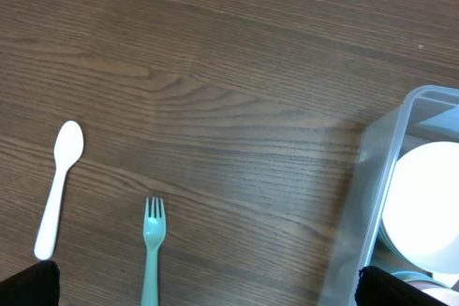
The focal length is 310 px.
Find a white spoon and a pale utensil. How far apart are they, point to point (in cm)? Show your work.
White spoon: pixel (69, 140), depth: about 34.7 cm
Pale utensil: pixel (155, 220), depth: about 33.8 cm
Difference across the image: about 13.4 cm
Depth difference = 34.7 - 33.8 = 0.9 cm
Distance = sqrt(difference across the image^2 + depth difference^2) = sqrt(13.4^2 + 0.9^2) = 13.4 cm
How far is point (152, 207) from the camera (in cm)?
34.2
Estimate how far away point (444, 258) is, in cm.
27.6
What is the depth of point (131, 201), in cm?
34.7
